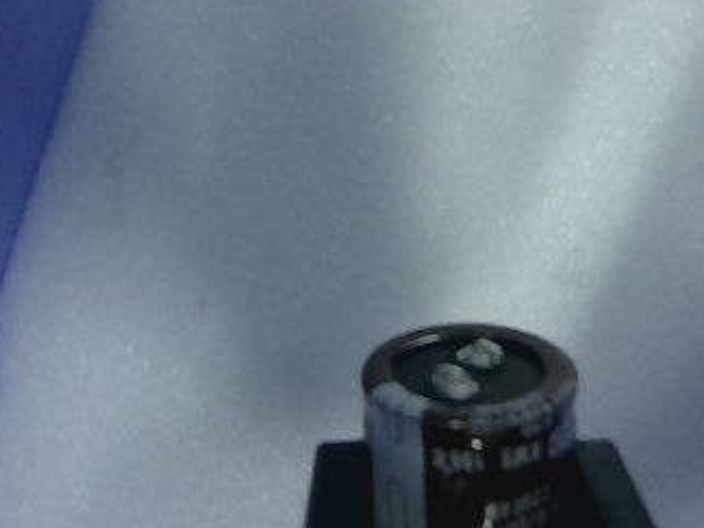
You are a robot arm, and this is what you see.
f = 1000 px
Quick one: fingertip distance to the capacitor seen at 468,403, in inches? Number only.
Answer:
1.2
